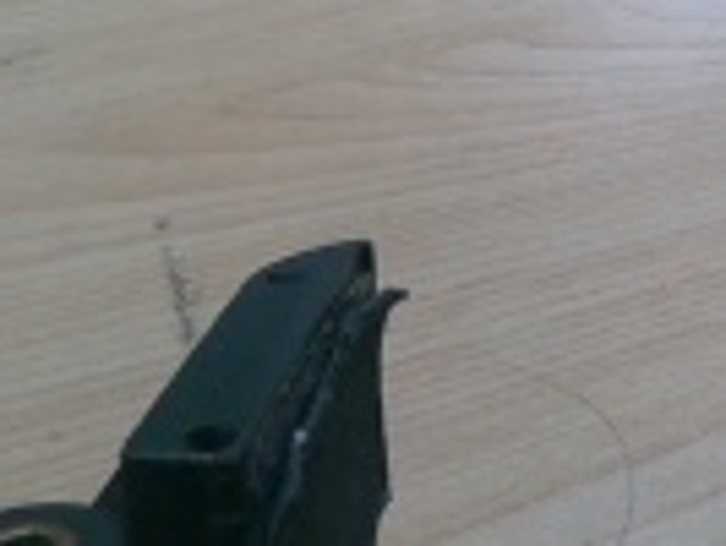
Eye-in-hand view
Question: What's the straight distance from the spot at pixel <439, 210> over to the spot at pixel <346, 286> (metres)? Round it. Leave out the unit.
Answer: 0.14

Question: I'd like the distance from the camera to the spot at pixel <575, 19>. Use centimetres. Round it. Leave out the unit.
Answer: 26

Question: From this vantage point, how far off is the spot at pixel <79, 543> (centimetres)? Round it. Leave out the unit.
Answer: 7

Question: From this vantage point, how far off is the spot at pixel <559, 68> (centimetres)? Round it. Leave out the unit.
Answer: 25

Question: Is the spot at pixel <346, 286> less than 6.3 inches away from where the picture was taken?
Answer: yes

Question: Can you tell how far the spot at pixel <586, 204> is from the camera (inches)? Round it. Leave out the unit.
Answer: 9

